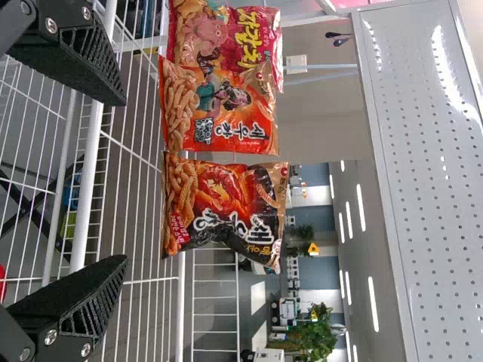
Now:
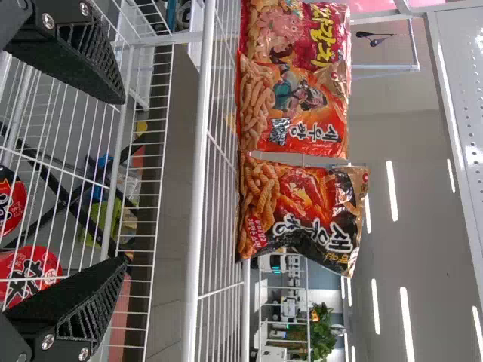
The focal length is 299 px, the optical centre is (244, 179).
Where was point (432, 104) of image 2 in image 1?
hidden
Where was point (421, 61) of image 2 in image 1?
hidden
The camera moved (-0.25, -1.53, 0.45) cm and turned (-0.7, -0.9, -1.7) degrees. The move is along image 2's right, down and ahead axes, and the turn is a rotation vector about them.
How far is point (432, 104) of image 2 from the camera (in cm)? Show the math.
Match in image 1: hidden, so can't triangulate
Estimated depth ~ 151.7 cm
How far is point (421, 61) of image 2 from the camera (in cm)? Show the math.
Match in image 1: hidden, so can't triangulate
Estimated depth ~ 161.0 cm
